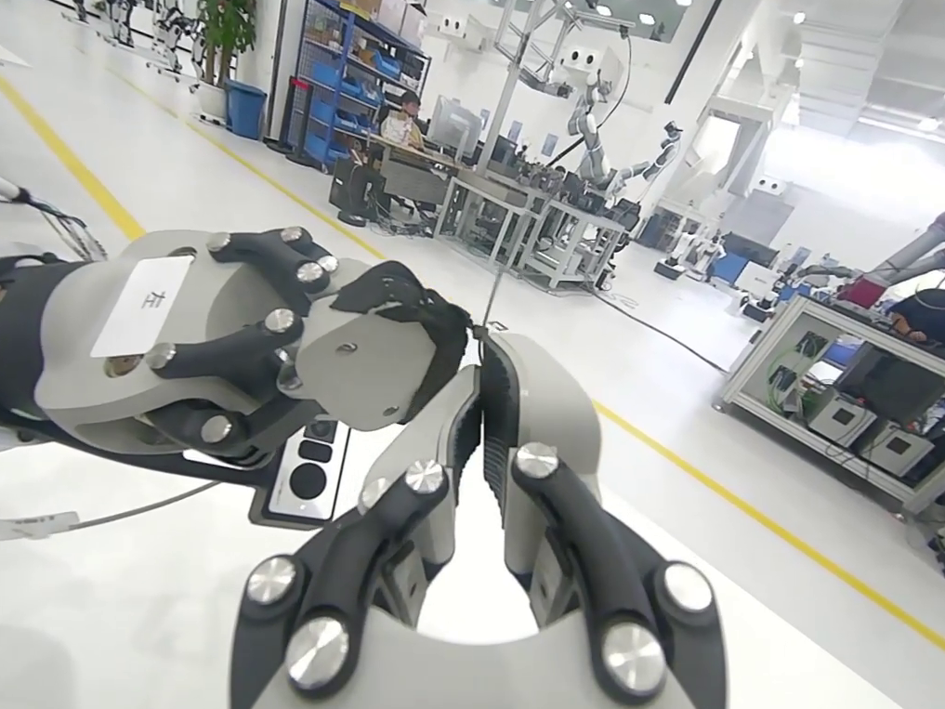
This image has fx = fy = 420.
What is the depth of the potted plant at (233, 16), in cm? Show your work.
True size: about 52.4 cm
Edge pixels: (199, 17), (254, 16)
Size in the image = sqrt((254 - 199)^2 + (17 - 16)^2) = 55 px
Distance from the camera = focal length * true size / size in the image = 420 * 52.4 / 55 = 400.1 cm
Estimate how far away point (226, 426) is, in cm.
11.7
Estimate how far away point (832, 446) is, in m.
2.63
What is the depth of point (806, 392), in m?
2.80
